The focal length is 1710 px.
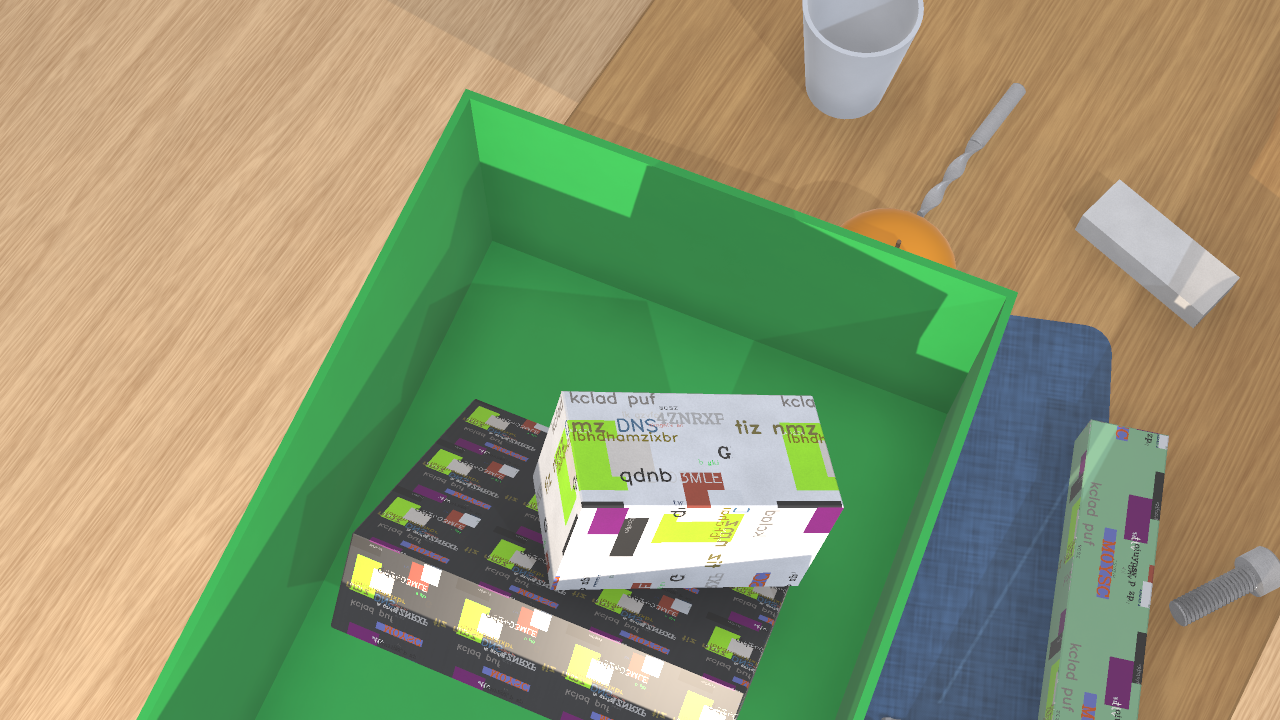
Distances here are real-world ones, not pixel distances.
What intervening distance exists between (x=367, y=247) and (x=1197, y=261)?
114.4cm

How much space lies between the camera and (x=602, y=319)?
3.352 ft

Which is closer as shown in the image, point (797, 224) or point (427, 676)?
point (797, 224)

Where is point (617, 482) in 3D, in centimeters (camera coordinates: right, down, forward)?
(-1.0, 5.6, 77.8)

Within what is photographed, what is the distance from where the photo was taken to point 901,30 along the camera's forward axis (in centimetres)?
103.9

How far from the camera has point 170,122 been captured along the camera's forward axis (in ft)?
6.637

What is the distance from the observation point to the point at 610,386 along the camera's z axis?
1006 mm

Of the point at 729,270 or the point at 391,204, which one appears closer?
the point at 729,270

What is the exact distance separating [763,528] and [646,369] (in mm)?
225

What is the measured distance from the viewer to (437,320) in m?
0.987

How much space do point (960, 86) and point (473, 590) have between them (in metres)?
0.488

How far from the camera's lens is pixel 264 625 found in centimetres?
88.3

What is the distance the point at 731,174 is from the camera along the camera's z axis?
1.063 metres

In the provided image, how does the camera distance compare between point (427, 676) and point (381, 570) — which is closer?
point (381, 570)

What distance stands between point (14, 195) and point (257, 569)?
4.268 ft

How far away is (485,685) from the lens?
2.712 ft

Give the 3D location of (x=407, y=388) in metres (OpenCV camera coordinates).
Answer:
(-0.133, 0.016, 0.979)
